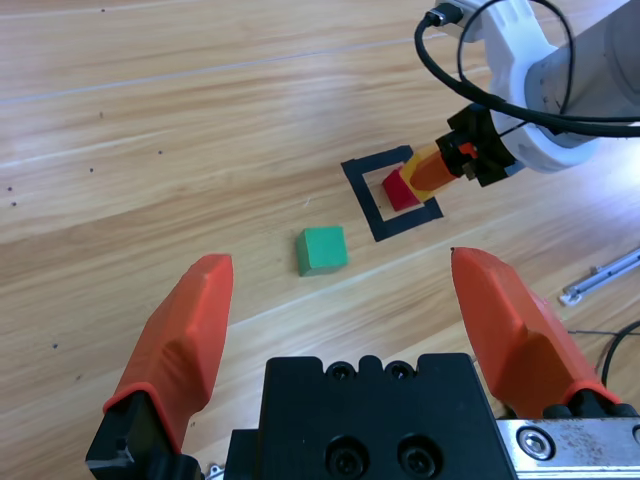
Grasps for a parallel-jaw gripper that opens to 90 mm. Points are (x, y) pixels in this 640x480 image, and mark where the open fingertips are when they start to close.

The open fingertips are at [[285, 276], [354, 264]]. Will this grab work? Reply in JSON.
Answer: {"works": true}

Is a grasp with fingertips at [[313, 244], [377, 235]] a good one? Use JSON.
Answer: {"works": false, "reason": "finger_hits_object"}

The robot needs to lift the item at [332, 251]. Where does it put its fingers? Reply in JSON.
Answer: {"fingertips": [[285, 272], [350, 244]]}

